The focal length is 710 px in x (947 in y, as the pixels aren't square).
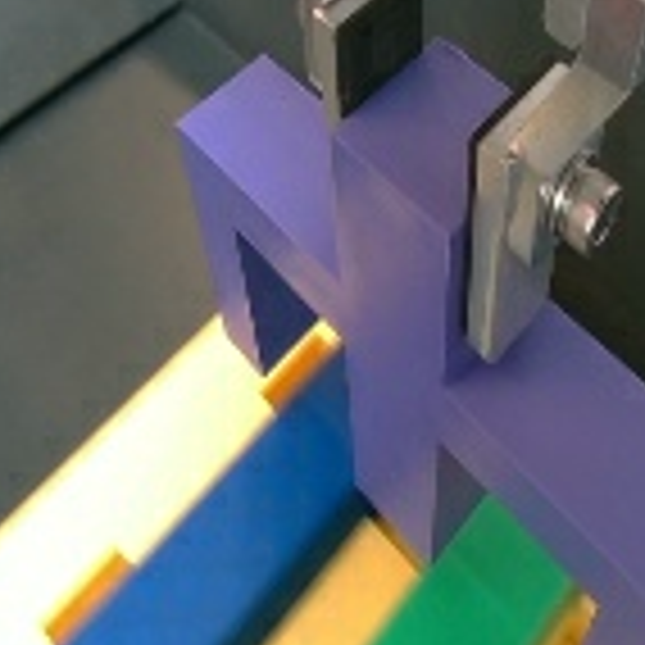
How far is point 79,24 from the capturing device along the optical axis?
1.592ft

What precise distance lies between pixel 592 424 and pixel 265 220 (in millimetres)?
87

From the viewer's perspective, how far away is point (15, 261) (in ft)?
1.36

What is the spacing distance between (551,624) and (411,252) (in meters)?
0.13

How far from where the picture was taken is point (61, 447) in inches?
13.87

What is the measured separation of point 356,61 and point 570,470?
7.2 cm

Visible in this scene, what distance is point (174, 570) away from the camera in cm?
22.9

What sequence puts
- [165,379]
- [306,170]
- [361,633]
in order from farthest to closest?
[165,379] → [361,633] → [306,170]

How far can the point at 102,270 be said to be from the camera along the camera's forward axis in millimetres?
405

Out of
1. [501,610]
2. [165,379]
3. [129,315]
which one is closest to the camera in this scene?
[501,610]

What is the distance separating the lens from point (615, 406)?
0.14 metres

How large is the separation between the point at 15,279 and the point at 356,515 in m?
0.25

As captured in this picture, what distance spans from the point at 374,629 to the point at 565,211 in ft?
0.53

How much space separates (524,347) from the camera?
5.90 inches

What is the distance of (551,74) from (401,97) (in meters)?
0.03

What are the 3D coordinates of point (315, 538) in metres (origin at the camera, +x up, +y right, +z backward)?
(-0.054, -0.002, -0.234)

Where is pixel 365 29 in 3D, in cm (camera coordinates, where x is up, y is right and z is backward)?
(4.0, 0.8, -13.3)

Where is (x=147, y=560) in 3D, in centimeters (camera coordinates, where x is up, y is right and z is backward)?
(-5.8, -5.6, -23.2)

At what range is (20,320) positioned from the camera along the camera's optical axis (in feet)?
1.29

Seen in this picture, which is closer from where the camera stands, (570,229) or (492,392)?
(570,229)

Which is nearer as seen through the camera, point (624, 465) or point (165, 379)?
point (624, 465)

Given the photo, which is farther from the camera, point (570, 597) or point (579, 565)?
point (570, 597)

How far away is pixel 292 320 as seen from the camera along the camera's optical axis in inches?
9.37
